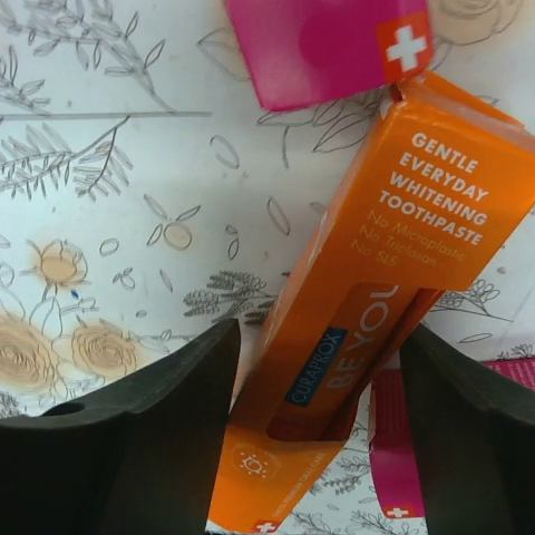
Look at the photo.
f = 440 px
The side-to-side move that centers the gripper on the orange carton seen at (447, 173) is 2.4 cm to the right.
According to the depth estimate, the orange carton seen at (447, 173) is 7.8 cm from the camera.
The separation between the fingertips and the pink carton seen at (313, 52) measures 9.2 cm.
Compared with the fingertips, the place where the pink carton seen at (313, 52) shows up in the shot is higher.
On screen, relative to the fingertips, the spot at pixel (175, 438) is lower.
